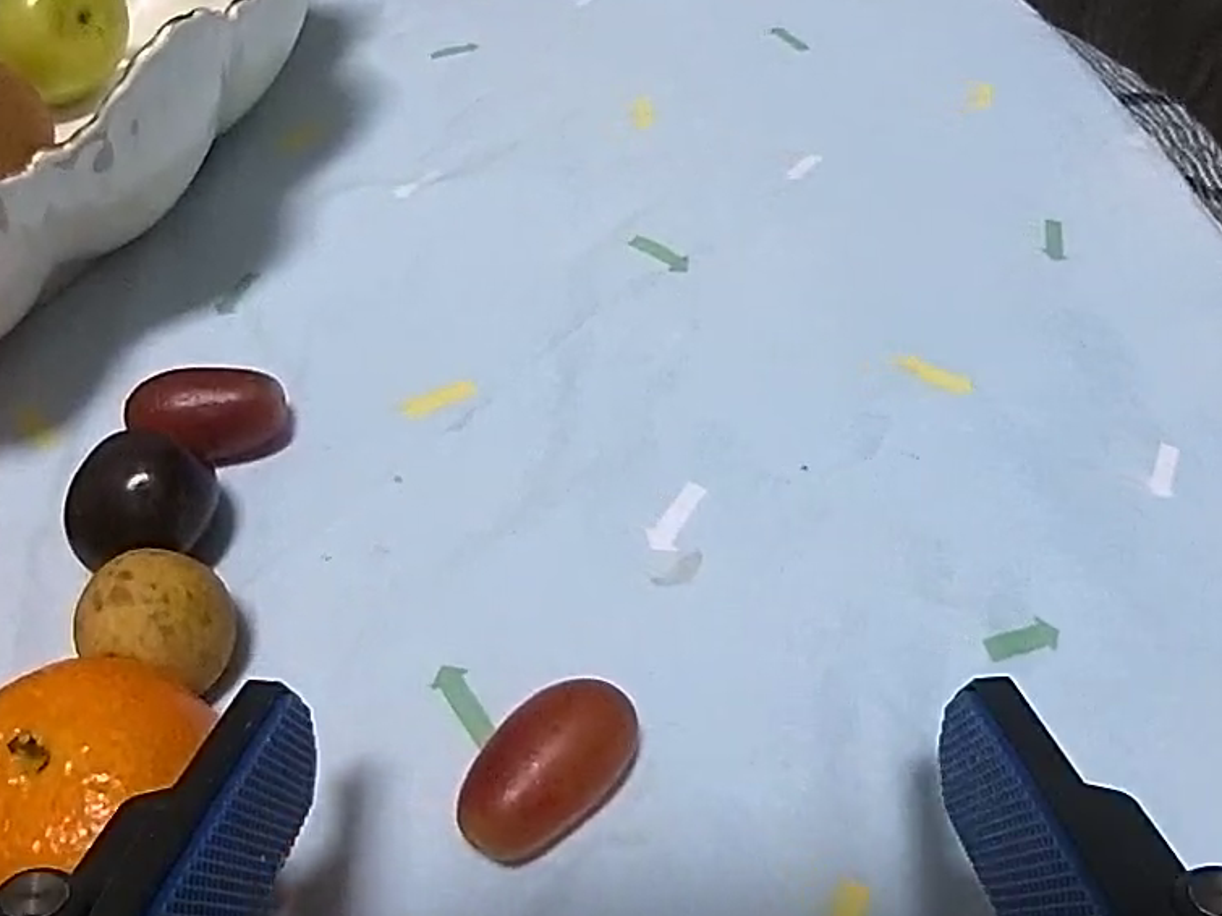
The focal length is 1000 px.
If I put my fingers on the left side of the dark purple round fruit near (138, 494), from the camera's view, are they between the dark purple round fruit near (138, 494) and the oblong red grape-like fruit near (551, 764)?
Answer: no
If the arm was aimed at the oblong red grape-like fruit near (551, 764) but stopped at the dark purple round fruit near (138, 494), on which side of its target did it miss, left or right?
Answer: left
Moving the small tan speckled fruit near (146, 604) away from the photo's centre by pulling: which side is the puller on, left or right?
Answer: left
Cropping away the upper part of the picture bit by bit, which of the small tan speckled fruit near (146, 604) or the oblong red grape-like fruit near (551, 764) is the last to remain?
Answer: the oblong red grape-like fruit
